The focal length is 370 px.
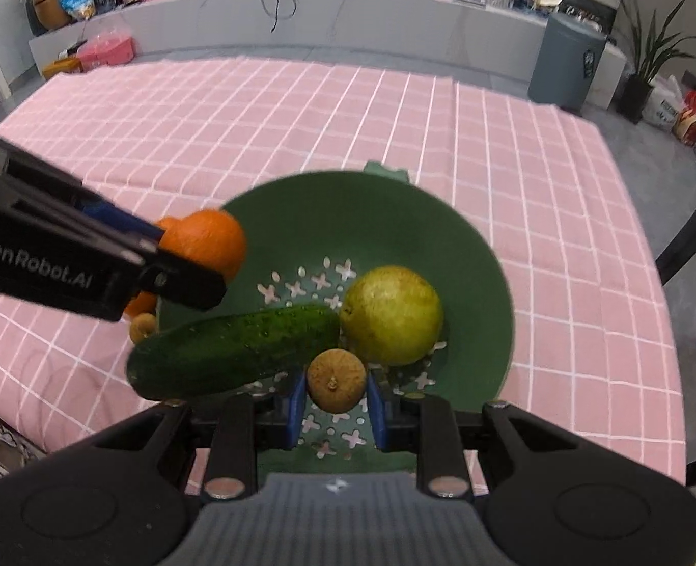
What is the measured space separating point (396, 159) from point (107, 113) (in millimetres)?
460

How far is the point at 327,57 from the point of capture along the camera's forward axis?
57.36 inches

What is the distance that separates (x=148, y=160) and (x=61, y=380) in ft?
0.893

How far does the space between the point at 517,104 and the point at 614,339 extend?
378 millimetres

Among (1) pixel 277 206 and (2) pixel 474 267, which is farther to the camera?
(1) pixel 277 206

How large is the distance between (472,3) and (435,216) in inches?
62.10

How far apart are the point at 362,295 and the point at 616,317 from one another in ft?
0.808

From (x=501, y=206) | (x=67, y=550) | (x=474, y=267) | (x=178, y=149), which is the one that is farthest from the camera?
(x=178, y=149)

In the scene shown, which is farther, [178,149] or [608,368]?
[178,149]

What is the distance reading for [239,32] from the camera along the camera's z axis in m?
1.496

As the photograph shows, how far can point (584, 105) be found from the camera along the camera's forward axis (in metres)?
1.379

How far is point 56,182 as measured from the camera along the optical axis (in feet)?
0.411

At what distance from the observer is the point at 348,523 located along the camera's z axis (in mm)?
48

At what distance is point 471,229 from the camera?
0.741 ft

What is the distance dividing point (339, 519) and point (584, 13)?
206.6 cm

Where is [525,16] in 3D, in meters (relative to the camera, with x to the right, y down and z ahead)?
(0.763, -1.131, 1.199)

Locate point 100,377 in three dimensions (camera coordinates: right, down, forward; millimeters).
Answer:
(-193, 74, 246)

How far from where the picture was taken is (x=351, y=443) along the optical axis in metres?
0.229

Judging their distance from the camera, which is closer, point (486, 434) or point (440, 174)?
point (486, 434)

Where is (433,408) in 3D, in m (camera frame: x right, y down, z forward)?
(0.022, 0.032, 0.091)

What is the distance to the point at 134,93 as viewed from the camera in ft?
1.655

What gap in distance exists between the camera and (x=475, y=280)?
8.89 inches

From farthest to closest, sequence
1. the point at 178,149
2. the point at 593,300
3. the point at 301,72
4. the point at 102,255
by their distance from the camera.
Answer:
the point at 301,72 > the point at 178,149 > the point at 593,300 > the point at 102,255
